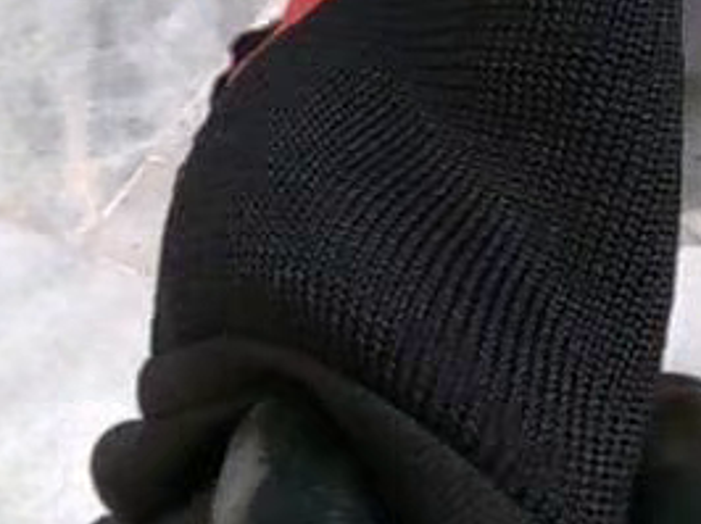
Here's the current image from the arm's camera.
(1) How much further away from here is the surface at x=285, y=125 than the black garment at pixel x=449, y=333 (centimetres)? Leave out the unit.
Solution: 2.4
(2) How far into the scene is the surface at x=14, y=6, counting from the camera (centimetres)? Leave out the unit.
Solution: 97.0
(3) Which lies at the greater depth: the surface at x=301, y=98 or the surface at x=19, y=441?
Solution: surface at x=19, y=441
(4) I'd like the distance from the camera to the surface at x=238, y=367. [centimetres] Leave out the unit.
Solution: 8.2
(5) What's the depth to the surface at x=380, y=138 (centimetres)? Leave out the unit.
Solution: 8.7
